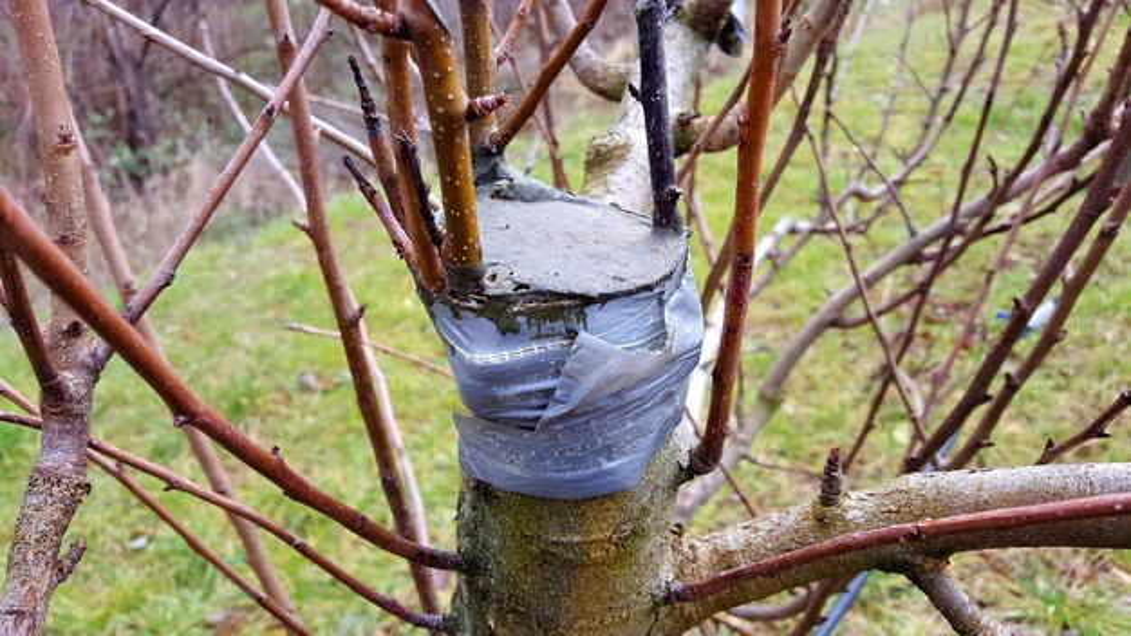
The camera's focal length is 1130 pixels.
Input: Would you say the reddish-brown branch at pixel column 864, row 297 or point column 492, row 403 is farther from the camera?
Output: the reddish-brown branch at pixel column 864, row 297
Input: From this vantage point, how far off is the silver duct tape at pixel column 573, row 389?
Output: 43.6 centimetres
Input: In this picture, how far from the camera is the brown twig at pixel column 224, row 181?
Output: 49.9 centimetres
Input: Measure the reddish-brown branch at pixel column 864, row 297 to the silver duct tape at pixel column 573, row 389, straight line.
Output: 50.0 centimetres
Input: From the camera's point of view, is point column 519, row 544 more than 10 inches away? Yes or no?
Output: yes
